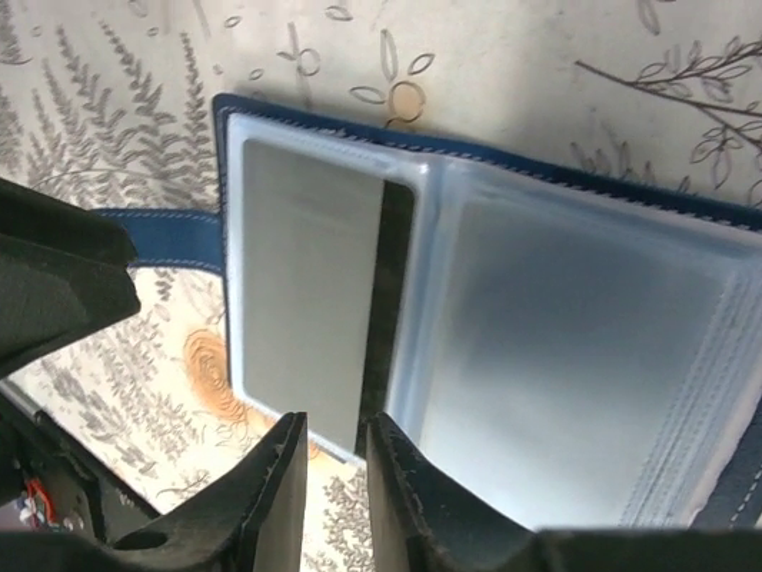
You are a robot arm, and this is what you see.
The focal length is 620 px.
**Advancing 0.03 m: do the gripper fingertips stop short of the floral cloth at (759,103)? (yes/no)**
no

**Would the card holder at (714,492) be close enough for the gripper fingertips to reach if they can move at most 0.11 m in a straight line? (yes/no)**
yes

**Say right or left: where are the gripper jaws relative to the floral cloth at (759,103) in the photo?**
left

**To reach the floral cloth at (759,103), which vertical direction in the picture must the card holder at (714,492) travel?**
up

